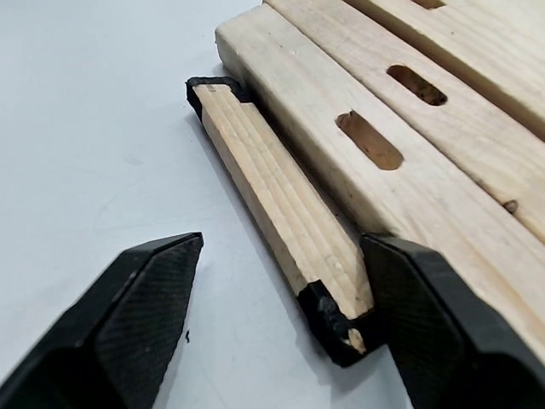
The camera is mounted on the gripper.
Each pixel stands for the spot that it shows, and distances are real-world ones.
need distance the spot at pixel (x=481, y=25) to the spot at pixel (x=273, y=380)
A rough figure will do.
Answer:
Approximately 18 centimeters
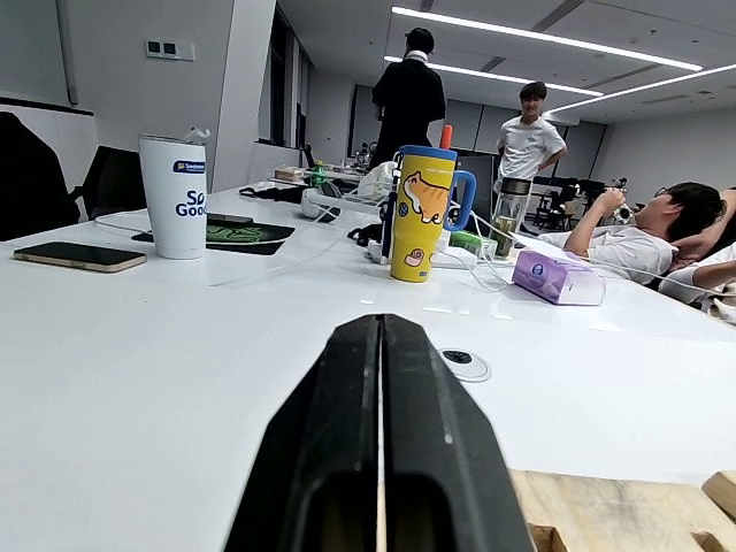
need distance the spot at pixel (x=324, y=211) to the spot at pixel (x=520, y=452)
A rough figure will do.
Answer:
Approximately 88 centimeters
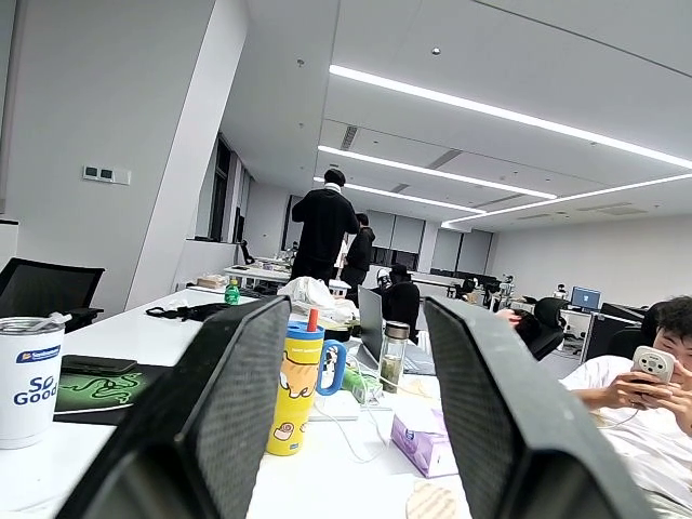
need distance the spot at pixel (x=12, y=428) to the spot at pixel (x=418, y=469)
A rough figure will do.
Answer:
Approximately 60 centimeters
